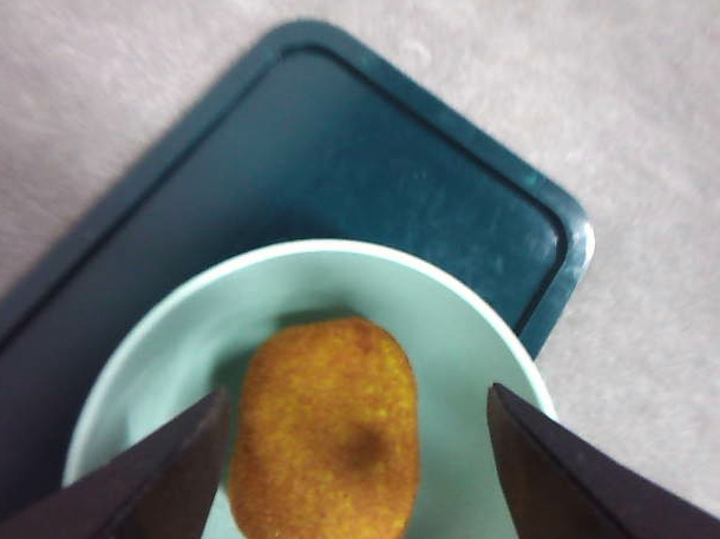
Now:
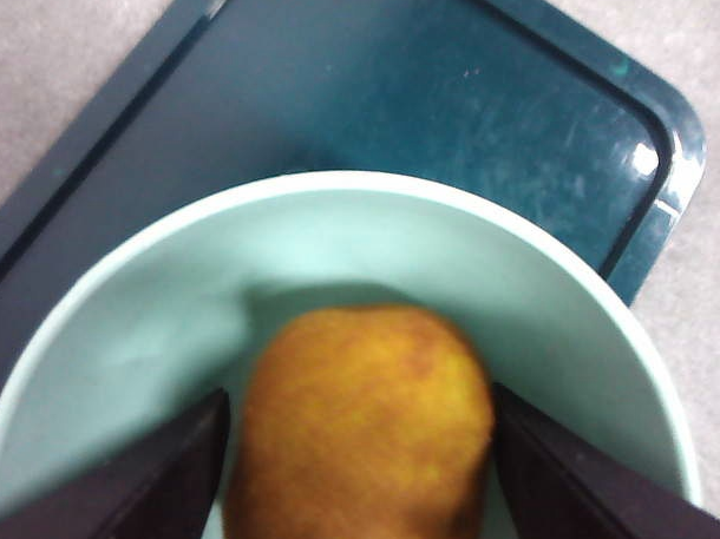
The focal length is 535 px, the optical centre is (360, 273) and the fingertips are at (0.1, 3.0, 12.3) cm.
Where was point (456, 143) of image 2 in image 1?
[408, 226]
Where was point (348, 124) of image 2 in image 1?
[326, 206]
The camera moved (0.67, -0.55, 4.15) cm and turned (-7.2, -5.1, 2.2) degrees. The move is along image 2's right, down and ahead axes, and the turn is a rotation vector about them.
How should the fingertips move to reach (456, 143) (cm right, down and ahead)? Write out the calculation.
Same point in image 1: (408, 226)
Lens distortion: small, but the shift is too small to rely on once the turn is undone
Estimated depth ≈ 16.6 cm
Right of the camera = (x − centre x) × depth ÷ focal length = (456 − 360) × 16.6 ÷ 535 = 3.0 cm
Down from the camera = (y − centre y) × depth ÷ focal length = (143 − 273) × 16.6 ÷ 535 = -4.0 cm
From the fingertips = (right, down, depth) − fingertips = (3.0, -4.0, 16.6) − (0.1, 3.0, 12.3) = (2.9, -7.0, 4.3) cm
Is that point where the fingertips would close? no
